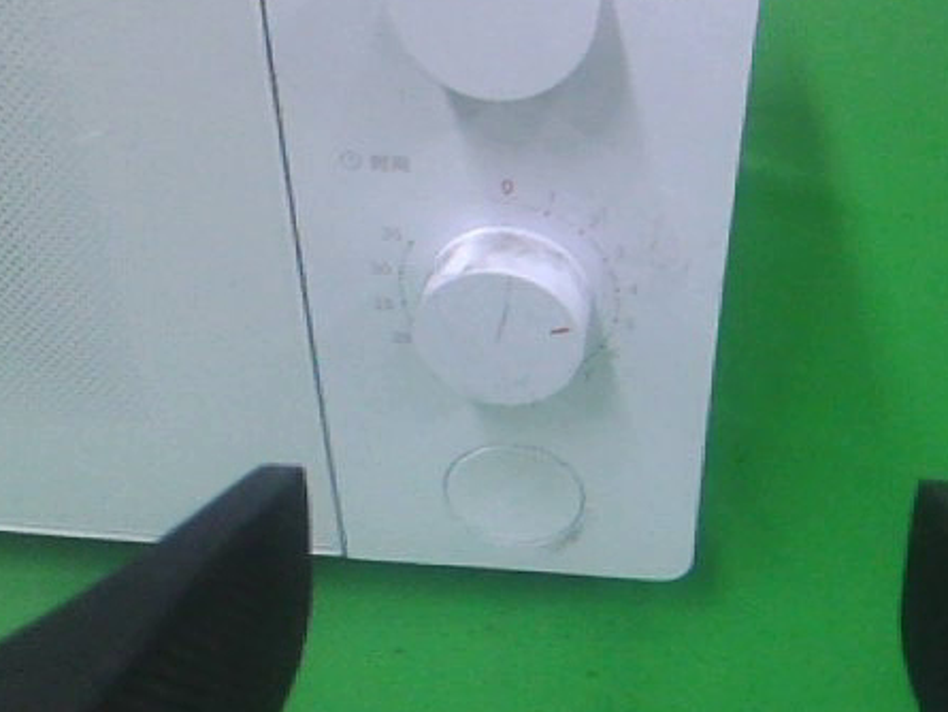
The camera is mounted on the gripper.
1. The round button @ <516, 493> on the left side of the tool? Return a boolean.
True
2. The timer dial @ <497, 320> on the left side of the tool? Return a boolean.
True
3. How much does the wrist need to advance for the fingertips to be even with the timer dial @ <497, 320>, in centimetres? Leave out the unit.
9.9
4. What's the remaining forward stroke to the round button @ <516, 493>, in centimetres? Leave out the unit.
12.6
